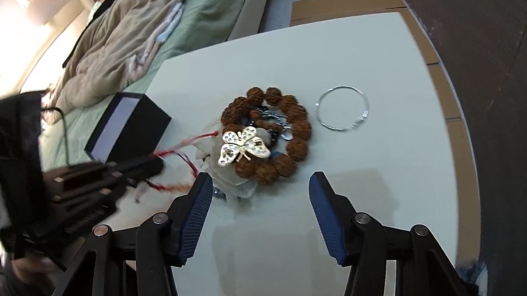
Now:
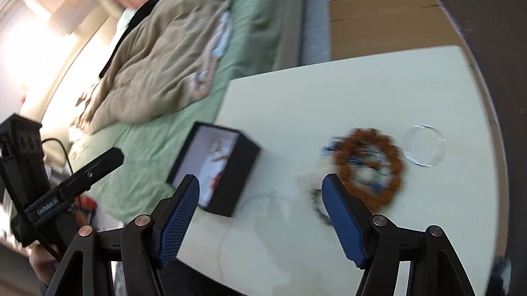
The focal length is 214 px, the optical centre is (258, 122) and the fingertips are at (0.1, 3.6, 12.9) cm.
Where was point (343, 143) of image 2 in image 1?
[234, 102]
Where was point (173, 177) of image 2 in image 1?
[92, 148]
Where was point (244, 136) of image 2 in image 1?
[150, 102]
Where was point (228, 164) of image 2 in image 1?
[125, 125]
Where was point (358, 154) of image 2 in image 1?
[252, 114]
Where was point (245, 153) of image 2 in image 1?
[147, 117]
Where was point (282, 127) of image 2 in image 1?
[193, 97]
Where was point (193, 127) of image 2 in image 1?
[113, 98]
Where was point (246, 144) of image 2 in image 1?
[150, 109]
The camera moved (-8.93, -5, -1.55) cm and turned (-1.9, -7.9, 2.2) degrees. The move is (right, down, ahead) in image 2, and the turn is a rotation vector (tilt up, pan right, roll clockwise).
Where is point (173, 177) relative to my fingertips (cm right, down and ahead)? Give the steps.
Match in image 1: (92, 148)
Lens distortion: too large to triangulate
Depth: about 31.2 cm
Right of the camera: about -13.5 cm
Down from the camera: about 8.8 cm
From the fingertips = (right, down, depth) - fingertips = (-13.5, 8.8, 31.2) - (0.1, 3.6, 12.9) = (-13.6, 5.2, 18.3) cm
If I closed now, would that point be between the fingertips? no
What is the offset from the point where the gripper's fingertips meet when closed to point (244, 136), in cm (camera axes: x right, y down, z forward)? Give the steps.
Match in image 1: (150, 102)
Lens distortion: too large to triangulate
Depth: about 28.3 cm
Right of the camera = (x - centre x) * depth / focal length = (244 - 258) * 28.3 / 214 = -1.9 cm
Down from the camera = (y - centre y) * depth / focal length = (136 - 122) * 28.3 / 214 = 1.9 cm
From the fingertips = (right, down, depth) - fingertips = (-1.9, 1.9, 28.3) - (0.1, 3.6, 12.9) = (-2.0, -1.7, 15.4) cm
If I closed now, would that point be between the fingertips? no
